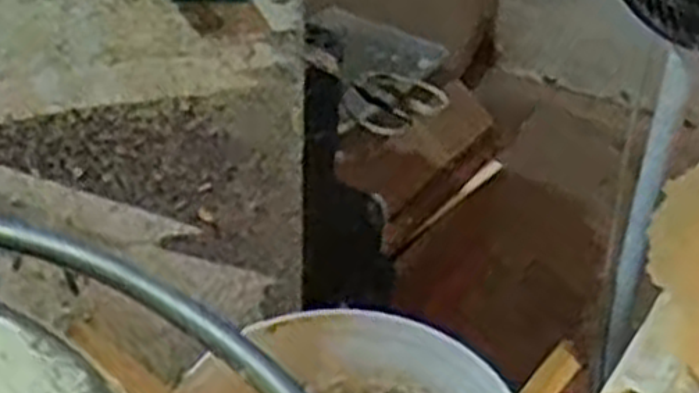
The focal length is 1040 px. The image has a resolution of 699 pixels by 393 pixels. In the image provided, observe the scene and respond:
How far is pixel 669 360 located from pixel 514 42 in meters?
1.904

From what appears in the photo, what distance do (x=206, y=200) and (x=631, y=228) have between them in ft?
2.248

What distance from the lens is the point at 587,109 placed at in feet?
9.007

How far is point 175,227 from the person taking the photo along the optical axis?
0.997m

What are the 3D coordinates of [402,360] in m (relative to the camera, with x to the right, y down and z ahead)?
(0.047, 0.143, 0.917)

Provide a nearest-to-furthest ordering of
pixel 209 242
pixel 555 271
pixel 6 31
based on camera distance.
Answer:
pixel 6 31
pixel 209 242
pixel 555 271

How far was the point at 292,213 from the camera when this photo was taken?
102.1 cm

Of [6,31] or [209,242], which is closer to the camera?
[6,31]

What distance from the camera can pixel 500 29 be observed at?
2.729 metres

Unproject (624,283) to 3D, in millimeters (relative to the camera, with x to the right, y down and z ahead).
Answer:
(399, 128, 1484)

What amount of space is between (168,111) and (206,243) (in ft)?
0.468

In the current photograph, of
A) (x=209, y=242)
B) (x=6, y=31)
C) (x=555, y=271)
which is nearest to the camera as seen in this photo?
(x=6, y=31)

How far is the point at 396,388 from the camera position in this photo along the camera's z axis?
943mm

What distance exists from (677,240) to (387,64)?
2.514ft

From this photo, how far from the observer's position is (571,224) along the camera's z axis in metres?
1.939

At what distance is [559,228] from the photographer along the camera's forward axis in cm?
192.9

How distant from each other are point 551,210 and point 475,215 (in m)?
0.150

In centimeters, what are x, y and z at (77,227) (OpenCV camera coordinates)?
(-24.6, 2.7, 97.5)

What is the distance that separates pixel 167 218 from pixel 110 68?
156 mm

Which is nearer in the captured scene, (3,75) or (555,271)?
(3,75)

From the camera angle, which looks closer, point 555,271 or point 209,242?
point 209,242

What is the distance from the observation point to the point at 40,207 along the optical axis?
96.2cm

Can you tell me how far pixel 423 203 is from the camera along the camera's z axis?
1.500 m
